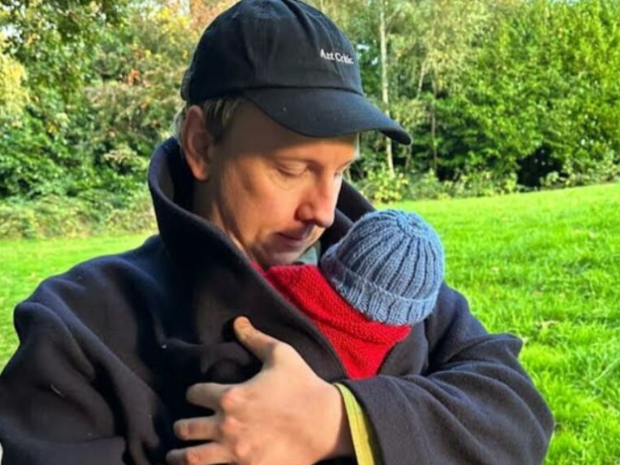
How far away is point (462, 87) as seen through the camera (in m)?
1.96

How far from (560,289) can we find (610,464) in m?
1.40

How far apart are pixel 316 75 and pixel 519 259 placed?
10.6ft

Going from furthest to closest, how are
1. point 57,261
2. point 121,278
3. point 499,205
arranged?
point 499,205 > point 57,261 > point 121,278

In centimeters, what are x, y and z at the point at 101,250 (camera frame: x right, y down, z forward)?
(-39, 3, 156)

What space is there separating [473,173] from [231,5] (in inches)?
53.3

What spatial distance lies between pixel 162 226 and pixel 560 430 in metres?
1.83

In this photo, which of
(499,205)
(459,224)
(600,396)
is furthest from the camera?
(459,224)

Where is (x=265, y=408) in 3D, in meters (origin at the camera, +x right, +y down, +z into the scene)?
(-0.05, 0.18, 0.87)

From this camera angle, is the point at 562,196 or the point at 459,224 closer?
the point at 562,196

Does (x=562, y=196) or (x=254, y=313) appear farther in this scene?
(x=562, y=196)

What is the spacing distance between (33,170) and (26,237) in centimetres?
16

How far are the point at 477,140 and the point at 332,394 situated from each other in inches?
60.2

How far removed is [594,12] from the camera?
5.73 feet

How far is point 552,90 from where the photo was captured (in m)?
2.08

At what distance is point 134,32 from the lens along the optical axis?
1399mm

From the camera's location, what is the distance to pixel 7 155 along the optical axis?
1.32 meters

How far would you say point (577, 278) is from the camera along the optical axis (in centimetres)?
375

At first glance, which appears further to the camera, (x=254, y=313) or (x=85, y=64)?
(x=85, y=64)

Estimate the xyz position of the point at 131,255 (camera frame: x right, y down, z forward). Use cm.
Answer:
(-24, 3, 115)

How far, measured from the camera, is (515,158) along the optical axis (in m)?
2.42

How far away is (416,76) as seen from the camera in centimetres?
171

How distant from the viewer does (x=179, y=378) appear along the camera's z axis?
98 cm
